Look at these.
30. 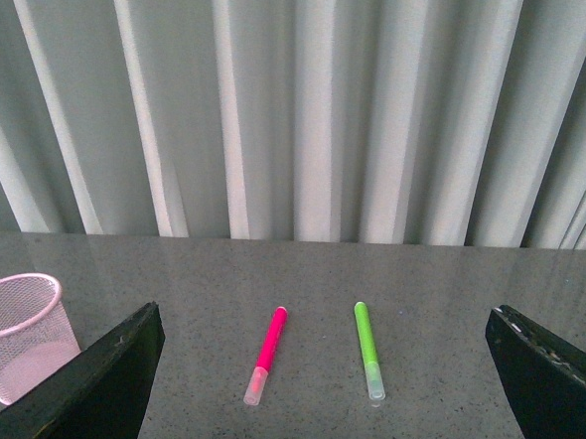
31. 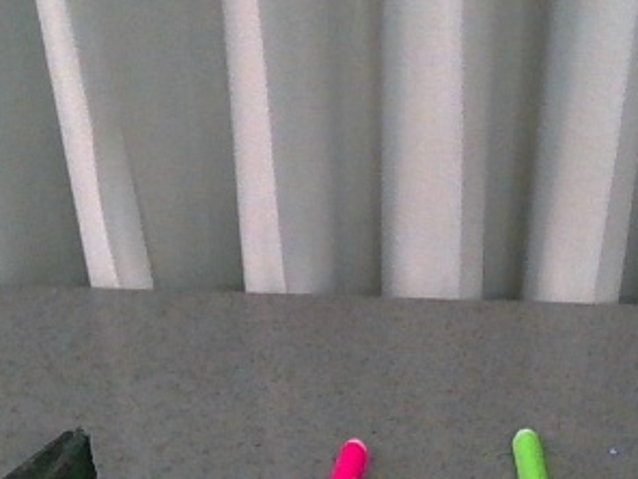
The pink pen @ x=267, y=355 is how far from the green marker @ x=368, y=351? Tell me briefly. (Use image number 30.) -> approx 0.110 m
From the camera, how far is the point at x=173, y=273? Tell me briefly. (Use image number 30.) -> Estimated at 0.578 m.
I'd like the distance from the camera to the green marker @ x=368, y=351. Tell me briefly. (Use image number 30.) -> 0.428 m or so.
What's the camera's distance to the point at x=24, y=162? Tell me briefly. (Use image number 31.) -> About 0.685 m.
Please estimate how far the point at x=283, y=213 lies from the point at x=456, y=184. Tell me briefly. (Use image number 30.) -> About 0.278 m.
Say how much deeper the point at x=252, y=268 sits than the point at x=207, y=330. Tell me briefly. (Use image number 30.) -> Just about 0.117 m.
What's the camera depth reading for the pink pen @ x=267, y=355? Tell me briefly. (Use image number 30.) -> Around 0.423 m.
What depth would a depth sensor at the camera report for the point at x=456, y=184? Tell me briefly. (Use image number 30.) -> It's 0.596 m away.
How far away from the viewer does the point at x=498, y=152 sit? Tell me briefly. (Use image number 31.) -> Roughly 0.623 m from the viewpoint.
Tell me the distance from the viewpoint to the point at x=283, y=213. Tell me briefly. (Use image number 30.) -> Roughly 0.683 m from the viewpoint.
